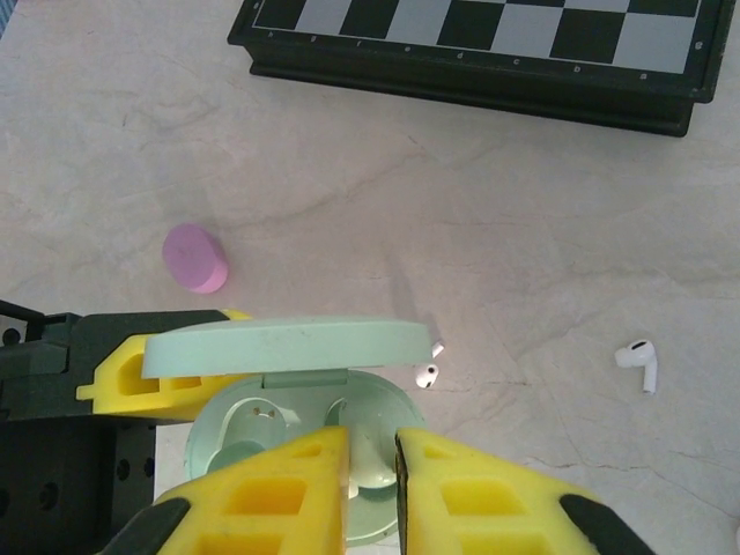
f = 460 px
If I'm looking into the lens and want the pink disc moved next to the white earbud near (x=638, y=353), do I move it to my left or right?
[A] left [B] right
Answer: [A] left
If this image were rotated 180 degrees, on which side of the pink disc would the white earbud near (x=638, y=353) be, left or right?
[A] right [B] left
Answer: [B] left
